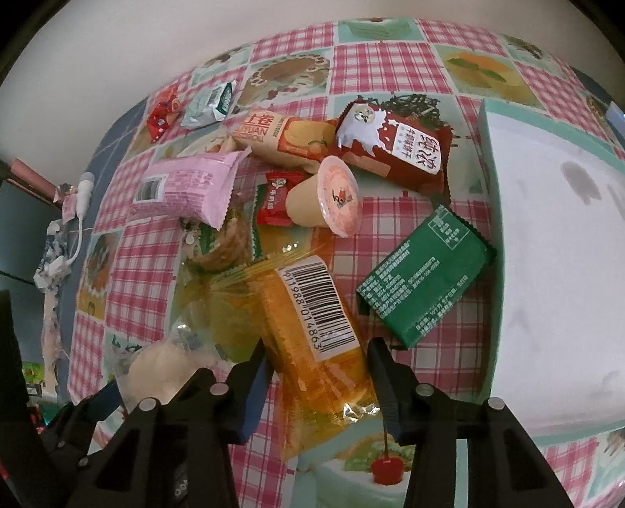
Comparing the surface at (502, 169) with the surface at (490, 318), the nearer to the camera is the surface at (490, 318).
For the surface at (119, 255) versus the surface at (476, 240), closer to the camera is the surface at (476, 240).
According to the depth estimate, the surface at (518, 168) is 130 mm from the camera.
